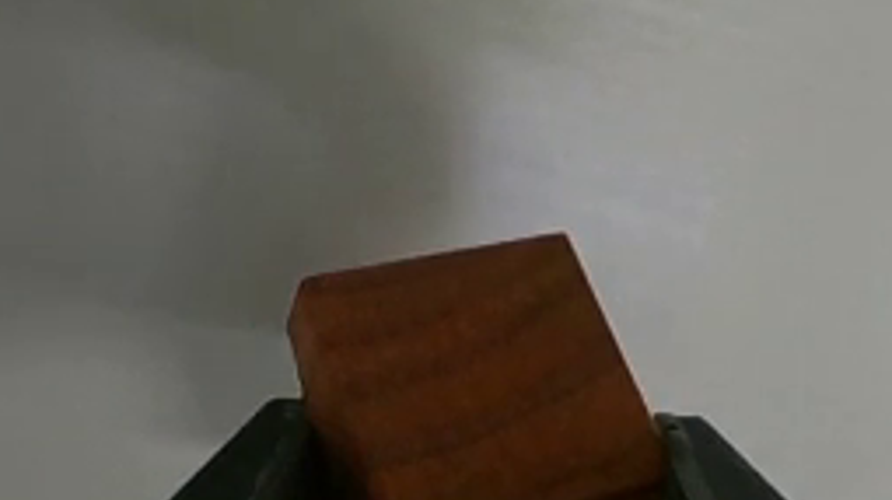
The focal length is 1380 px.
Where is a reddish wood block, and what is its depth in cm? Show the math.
Location: (473, 407)
Edge pixels: (331, 498), (655, 443)
Span in the image = √((655 - 331)² + (498 - 443)²) = 329 px
True span ≈ 3.1 cm
Distance = focal length · true span / span in the image = 1380 · 3.1 / 329 = 13.0 cm
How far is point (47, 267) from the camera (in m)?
0.183
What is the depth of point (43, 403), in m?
0.195
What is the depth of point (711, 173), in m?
0.190
